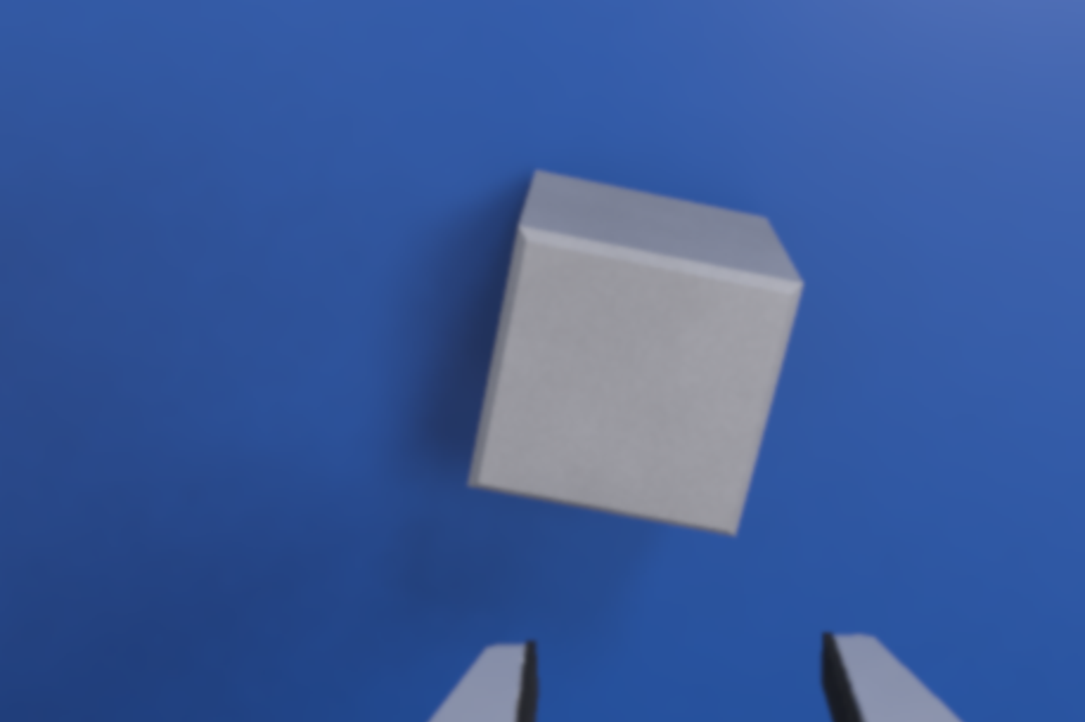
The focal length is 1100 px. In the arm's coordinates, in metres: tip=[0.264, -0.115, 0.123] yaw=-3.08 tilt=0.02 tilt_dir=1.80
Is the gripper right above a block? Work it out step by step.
Block: pixel (636, 353)
Where the gripper would land: (655, 422)
Offset right in the image: about -0.002 m
Offset up in the image: about 0.009 m
Image right, in the arm's axes = (cos(yaw), sin(yaw)) = (cos(-3.08), sin(-3.08)) = (-0.998, -0.062)
Image up, in the arm's axes = (-sin(yaw), cos(yaw)) = (0.062, -0.998)
Move = offset right * image right + offset up * image up = -0.002 * (-0.998, -0.062) + 0.009 * (0.062, -0.998) = (0.003, -0.009) m
Goal = tip + move = (0.264, -0.115) + (0.003, -0.009) = (0.267, -0.124) m
Distance to move = sqrt(0.003^2 + (-0.009)^2) = 0.009 m
Lined up (within 0.02 m)? 0.009 < 0.02, so yes
